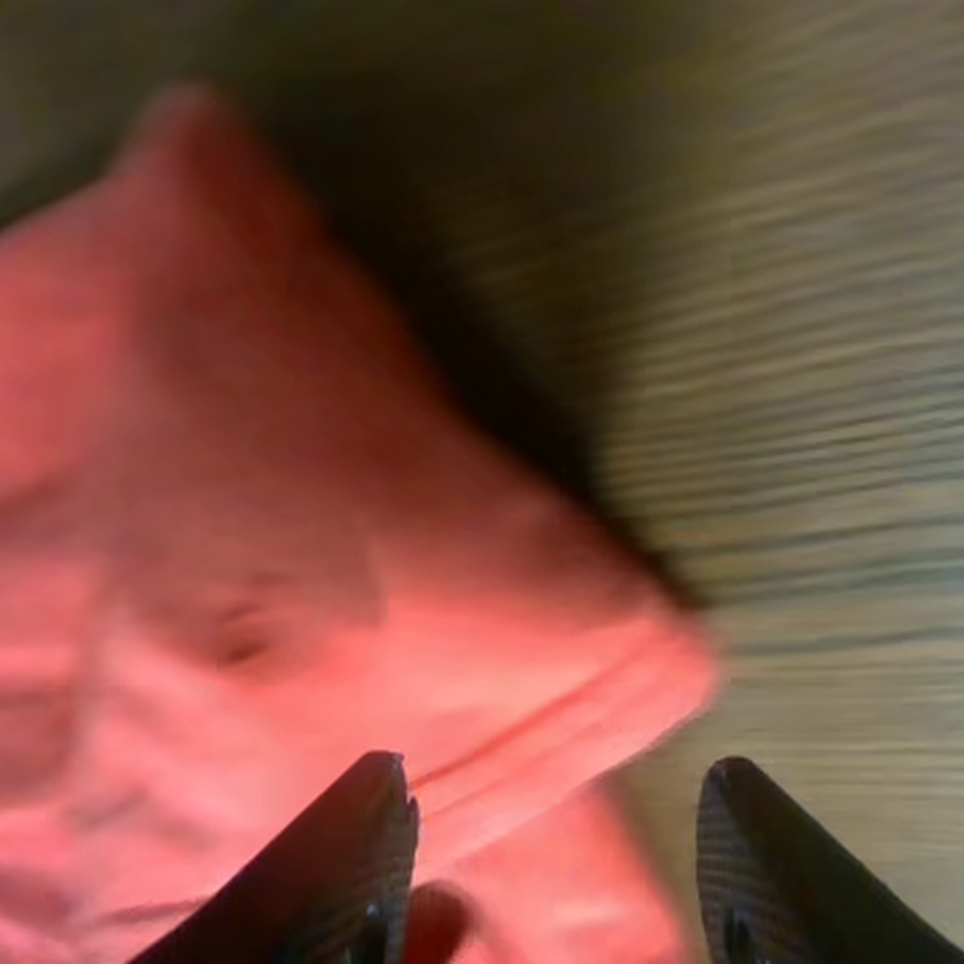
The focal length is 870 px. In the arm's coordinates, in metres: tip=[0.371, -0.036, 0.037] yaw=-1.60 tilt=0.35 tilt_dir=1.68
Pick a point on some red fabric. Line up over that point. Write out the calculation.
Red fabric: at (194, 523)
Where the gripper would land: (657, 571)
Offset right in the image ≈ -0.084 m
Offset up in the image ≈ -0.005 m (measured in the arm's xy plane; from this camera angle, the point appears above the landing spot)
Image right, in the arm's axes = (cos(yaw), sin(yaw)) = (cos(-1.60), sin(-1.60)) = (-0.029, -1.000)
Image up, in the arm's axes = (-sin(yaw), cos(yaw)) = (1.000, -0.029)
Move = offset right · image right + offset up · image up = -0.084 · (-0.029, -1.000) + (-0.005) · (1.000, -0.029) = (-0.003, 0.084) m
New position = tip + move = (0.371, -0.036) + (-0.003, 0.084) = (0.368, 0.048) m
Length of the move = √((-0.003)² + 0.084²) = 0.084 m
Lined up before moving (within 0.02 m)? 0.084 ≥ 0.02, so no
